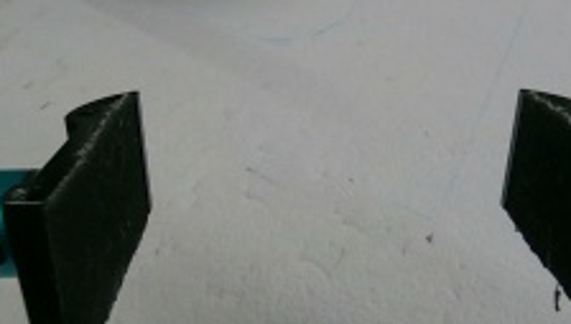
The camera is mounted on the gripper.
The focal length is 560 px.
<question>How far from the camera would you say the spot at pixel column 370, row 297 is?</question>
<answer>The spot at pixel column 370, row 297 sits about 6.5 in away.</answer>
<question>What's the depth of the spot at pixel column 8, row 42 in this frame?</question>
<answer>It's about 9.2 in away.</answer>
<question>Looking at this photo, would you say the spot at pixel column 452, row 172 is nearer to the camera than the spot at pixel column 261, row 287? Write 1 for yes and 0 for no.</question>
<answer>0</answer>
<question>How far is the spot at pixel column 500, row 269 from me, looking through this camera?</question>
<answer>Approximately 6.8 in.</answer>
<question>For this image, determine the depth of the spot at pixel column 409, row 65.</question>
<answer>Close to 9.1 in.</answer>
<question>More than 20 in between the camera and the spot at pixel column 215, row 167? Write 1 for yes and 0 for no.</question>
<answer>0</answer>
